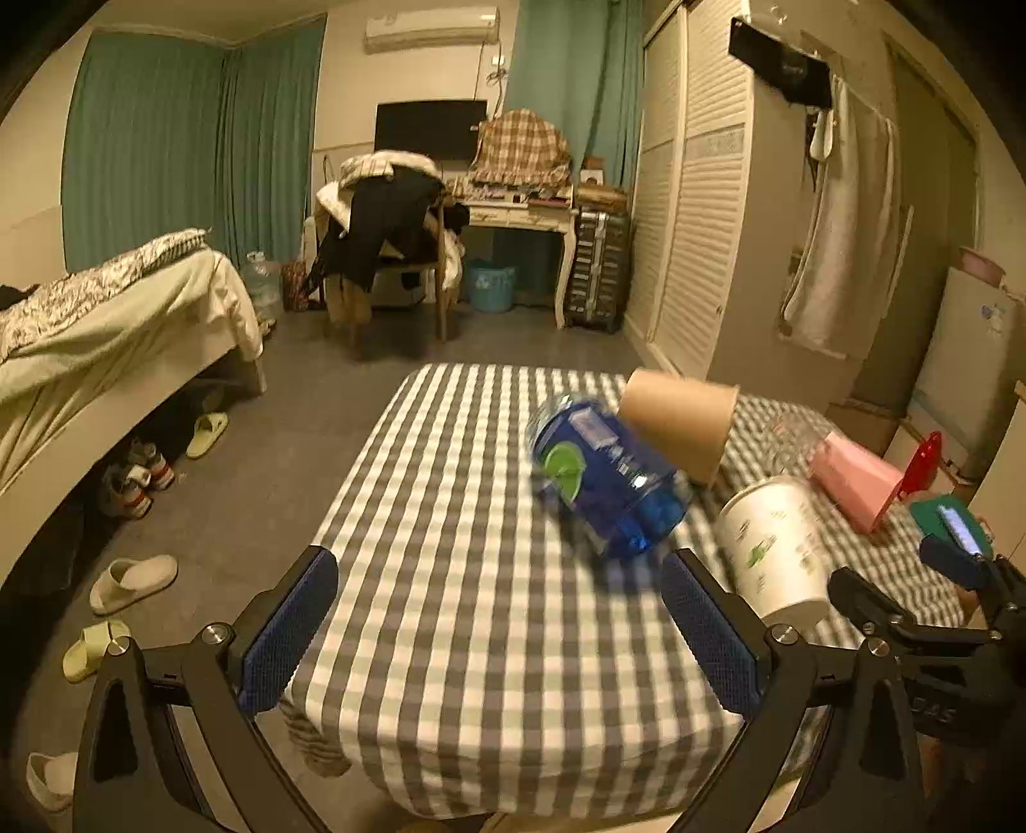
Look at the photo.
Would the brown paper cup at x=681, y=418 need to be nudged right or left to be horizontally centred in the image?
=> left
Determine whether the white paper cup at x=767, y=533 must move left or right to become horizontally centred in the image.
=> left
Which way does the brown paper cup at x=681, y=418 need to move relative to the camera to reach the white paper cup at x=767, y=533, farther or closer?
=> closer
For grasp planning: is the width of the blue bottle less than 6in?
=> yes
